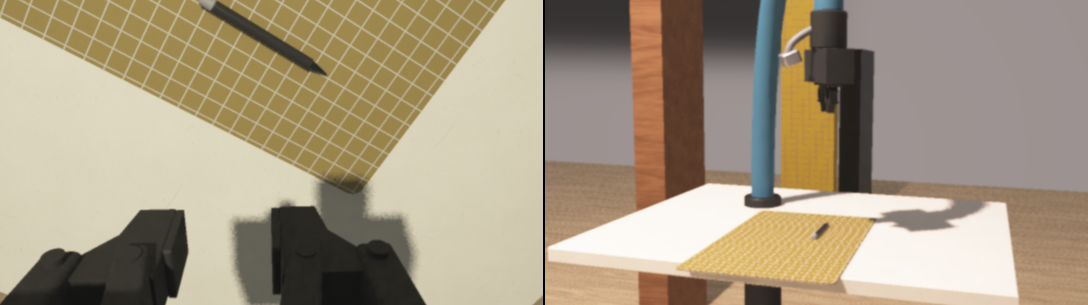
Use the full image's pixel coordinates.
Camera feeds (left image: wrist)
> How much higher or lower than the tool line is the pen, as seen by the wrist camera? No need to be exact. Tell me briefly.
Around 11 mm up, I think.
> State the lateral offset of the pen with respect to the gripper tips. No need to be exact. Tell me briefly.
For the pen: 5 mm right.
